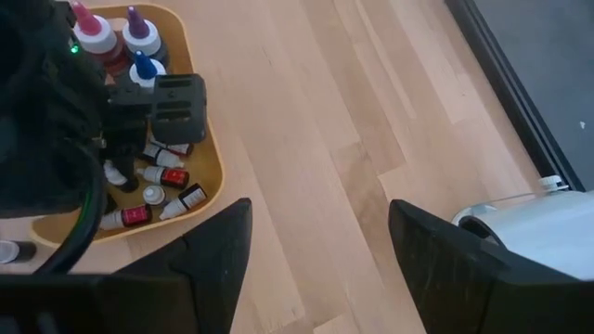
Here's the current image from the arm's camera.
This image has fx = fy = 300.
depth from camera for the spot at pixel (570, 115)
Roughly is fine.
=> 46 centimeters
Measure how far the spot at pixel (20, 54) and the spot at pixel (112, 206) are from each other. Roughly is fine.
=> 18 centimeters
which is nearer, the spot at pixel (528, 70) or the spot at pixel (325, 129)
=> the spot at pixel (325, 129)
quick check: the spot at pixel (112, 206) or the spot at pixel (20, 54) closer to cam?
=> the spot at pixel (20, 54)
